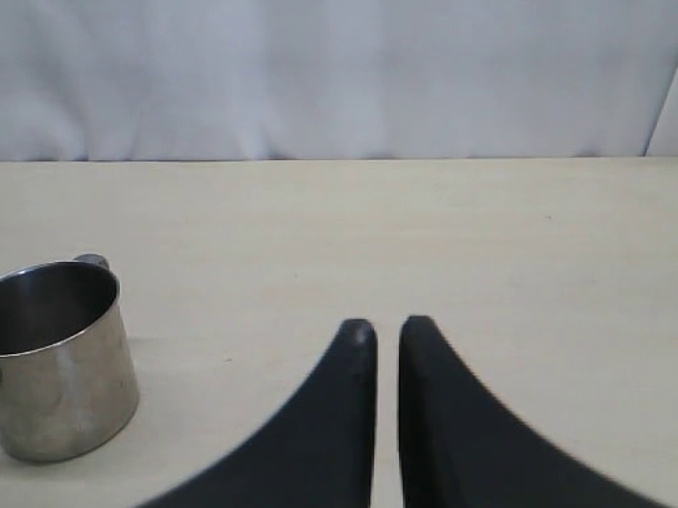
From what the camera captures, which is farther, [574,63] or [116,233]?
[574,63]

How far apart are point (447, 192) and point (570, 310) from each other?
20.8 cm

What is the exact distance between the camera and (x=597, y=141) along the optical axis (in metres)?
0.69

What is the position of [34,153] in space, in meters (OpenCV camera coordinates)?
(-0.331, -0.111, 0.715)

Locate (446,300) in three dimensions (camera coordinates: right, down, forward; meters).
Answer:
(0.081, 0.035, 0.481)

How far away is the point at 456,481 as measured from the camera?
0.07 meters

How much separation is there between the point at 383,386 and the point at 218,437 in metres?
0.10

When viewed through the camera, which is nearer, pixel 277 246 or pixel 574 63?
pixel 277 246

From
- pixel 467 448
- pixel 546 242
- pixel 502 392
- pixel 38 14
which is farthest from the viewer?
pixel 38 14

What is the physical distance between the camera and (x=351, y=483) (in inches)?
2.54

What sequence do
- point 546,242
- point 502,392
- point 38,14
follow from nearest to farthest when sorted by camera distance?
point 502,392 → point 546,242 → point 38,14

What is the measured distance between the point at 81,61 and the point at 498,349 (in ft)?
1.64

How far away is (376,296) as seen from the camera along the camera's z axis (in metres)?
0.49

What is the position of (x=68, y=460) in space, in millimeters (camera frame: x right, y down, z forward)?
(-146, 111, 364)

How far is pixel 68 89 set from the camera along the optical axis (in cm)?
67.1

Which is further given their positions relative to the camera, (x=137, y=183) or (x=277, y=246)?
(x=137, y=183)

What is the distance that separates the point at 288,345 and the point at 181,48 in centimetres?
35.9

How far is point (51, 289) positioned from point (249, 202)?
25.9 centimetres

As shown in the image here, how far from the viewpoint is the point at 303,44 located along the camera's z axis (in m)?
0.64

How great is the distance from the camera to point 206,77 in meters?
0.66

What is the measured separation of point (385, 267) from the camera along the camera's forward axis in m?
0.52

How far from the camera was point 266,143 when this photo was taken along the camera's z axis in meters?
0.70

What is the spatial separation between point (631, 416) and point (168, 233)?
1.292 feet
